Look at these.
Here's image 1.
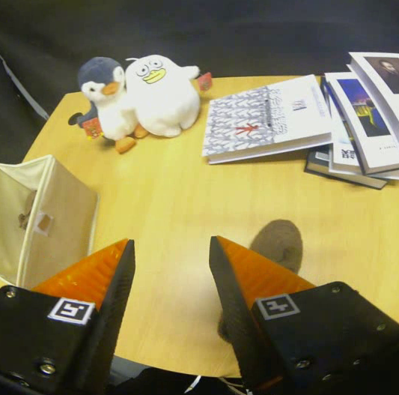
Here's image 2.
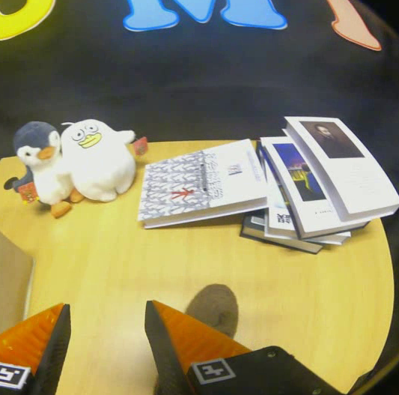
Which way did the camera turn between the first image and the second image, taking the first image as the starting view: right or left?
right

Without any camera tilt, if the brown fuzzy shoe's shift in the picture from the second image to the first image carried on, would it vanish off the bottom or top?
top

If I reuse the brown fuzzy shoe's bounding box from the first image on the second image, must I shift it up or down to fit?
down

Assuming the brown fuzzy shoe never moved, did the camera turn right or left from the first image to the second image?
right

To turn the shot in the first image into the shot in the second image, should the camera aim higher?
yes

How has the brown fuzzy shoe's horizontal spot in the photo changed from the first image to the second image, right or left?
left

